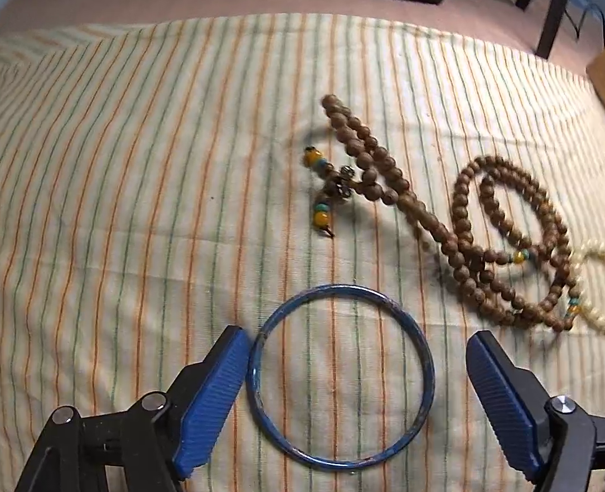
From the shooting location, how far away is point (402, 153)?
0.154 meters

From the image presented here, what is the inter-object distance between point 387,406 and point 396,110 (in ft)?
0.461

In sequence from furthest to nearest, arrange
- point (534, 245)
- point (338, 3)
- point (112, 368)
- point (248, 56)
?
point (338, 3)
point (248, 56)
point (534, 245)
point (112, 368)

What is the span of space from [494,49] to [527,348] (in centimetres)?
21.4

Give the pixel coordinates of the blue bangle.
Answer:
(343, 377)

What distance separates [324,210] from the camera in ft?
0.448

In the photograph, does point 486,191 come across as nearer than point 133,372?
No

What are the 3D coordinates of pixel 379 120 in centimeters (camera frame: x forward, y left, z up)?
(16.0, -3.7, 6.2)

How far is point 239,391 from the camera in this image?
0.113 m

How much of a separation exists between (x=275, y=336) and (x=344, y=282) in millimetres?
34

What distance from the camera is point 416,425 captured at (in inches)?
4.45

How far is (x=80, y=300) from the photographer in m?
0.114

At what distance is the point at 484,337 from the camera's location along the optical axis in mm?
97

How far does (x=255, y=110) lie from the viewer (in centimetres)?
15.3

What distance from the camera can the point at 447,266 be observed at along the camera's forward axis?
136 mm

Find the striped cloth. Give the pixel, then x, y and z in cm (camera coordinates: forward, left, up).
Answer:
(103, 170), at (13.3, 9.0, 3.2)

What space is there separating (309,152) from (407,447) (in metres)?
0.128

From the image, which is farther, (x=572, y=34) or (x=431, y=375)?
(x=572, y=34)

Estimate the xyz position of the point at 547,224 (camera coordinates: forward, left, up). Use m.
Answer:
(0.146, -0.127, 0.011)
